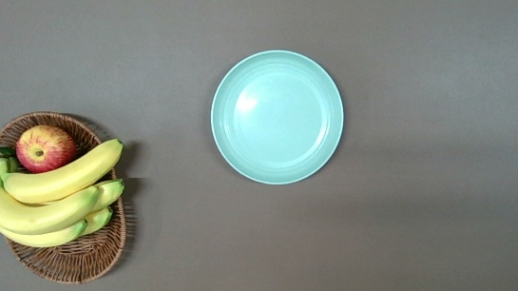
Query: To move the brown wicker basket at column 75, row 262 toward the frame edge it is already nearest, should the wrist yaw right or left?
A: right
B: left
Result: A
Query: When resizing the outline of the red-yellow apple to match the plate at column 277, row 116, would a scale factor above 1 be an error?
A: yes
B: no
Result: B
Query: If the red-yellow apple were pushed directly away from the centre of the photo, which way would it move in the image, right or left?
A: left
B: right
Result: A
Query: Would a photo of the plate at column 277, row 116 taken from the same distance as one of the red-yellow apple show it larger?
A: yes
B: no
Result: A
